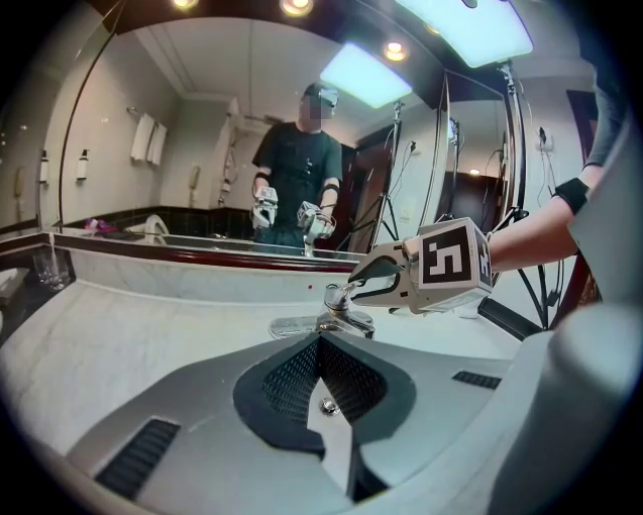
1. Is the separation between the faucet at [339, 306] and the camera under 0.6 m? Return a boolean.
True
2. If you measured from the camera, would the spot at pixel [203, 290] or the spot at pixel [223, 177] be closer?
The spot at pixel [203, 290]
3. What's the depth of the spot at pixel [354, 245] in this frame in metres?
1.196 m
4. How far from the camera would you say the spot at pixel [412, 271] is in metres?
0.175 m
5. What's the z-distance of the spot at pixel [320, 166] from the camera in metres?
0.852 m
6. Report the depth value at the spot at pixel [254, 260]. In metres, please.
0.325 m
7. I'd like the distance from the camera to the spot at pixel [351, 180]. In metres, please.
1.885 m
